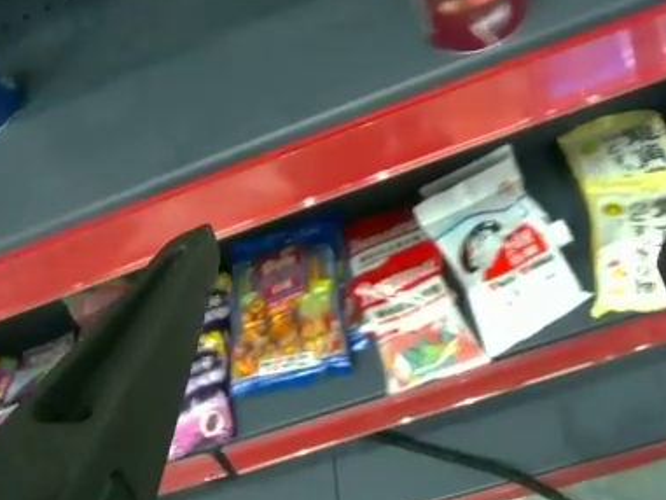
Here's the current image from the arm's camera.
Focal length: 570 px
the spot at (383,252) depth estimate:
31.1 in
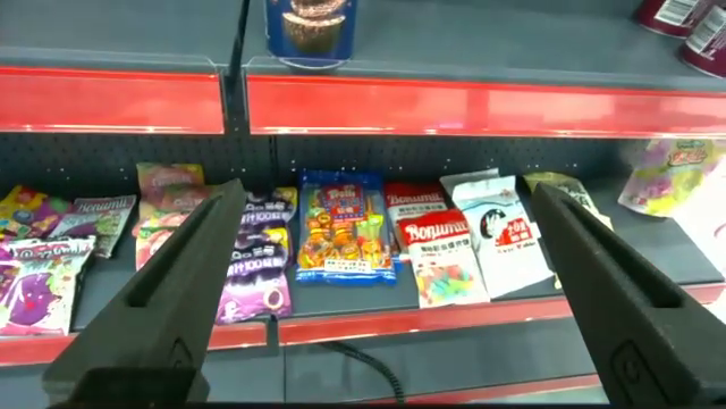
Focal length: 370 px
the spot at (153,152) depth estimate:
26.0 in
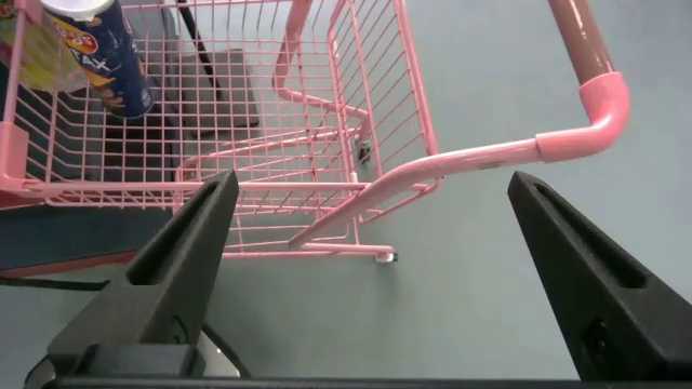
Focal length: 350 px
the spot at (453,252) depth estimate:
45.3 in
